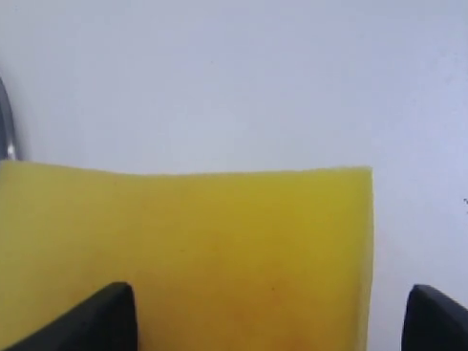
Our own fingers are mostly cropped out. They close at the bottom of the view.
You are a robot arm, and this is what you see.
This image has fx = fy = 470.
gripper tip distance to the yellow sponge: 2 cm
